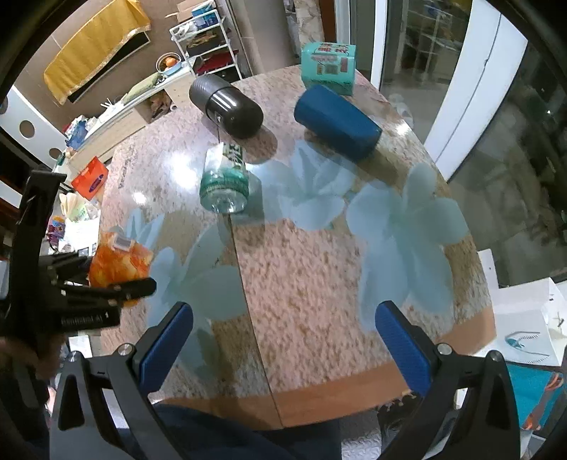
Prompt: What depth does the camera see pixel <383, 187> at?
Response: 27.5 cm, roughly.

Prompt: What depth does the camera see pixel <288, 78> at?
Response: 38.4 cm, roughly.

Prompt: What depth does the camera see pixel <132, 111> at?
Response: 125.5 cm, roughly.

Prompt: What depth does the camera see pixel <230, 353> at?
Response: 24.3 cm, roughly.

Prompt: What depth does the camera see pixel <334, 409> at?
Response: 20.2 cm, roughly.

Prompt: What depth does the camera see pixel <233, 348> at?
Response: 24.5 cm, roughly.

